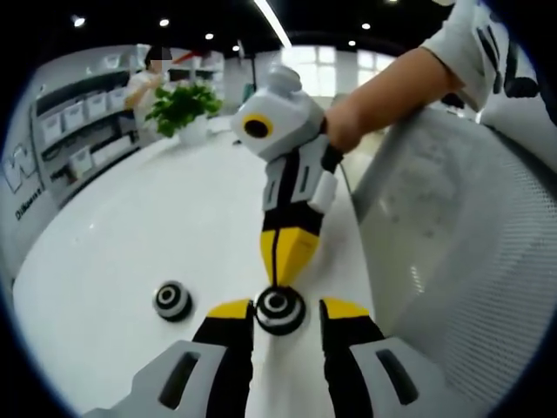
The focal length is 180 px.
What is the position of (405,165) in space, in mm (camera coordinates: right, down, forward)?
(176, -71, 220)

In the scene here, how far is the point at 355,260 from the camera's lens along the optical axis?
19.7 cm

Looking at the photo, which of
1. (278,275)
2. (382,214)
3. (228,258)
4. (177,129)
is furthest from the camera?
(177,129)

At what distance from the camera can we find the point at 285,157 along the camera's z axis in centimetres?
18.5

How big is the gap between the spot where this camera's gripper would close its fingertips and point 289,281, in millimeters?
25

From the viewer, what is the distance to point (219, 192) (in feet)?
1.10

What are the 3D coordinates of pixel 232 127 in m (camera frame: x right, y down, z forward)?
(-0.048, -0.082, 0.158)

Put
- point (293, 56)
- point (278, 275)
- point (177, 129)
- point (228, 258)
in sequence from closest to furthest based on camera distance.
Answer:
1. point (278, 275)
2. point (228, 258)
3. point (177, 129)
4. point (293, 56)

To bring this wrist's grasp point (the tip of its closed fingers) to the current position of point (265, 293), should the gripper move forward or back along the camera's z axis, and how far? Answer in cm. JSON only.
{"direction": "forward", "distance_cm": 3.4}

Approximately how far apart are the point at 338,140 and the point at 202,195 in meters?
0.27

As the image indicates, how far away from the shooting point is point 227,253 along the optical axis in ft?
0.70

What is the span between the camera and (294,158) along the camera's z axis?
0.593ft

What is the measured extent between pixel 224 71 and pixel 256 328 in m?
5.09

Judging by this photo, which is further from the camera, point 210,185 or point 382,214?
point 210,185

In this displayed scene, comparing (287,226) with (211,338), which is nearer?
(211,338)

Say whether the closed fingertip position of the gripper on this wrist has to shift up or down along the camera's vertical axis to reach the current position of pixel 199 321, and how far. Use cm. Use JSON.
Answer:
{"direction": "down", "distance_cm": 4.5}

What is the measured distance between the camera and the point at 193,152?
0.60 meters

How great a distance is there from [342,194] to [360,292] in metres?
0.19

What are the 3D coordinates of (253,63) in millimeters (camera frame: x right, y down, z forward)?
(-325, -1635, 1499)

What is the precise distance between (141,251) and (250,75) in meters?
4.69

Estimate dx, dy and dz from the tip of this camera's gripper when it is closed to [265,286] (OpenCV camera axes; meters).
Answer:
(-0.022, 0.016, 0.062)

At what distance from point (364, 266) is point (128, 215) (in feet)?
1.44

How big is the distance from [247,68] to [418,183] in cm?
467.3

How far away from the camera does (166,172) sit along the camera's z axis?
0.46 m

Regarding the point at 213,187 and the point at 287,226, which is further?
the point at 213,187

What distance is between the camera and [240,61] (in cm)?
136.4

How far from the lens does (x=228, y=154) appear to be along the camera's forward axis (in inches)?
20.77
